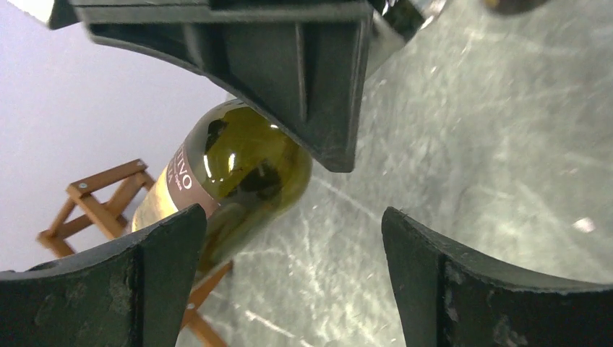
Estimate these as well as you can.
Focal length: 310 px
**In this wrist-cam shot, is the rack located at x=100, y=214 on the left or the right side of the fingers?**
left

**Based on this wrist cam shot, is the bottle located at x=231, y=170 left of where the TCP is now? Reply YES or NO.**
YES

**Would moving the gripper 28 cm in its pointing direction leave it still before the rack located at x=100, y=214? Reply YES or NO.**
NO

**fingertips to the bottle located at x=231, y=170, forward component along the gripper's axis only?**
approx. 2 cm

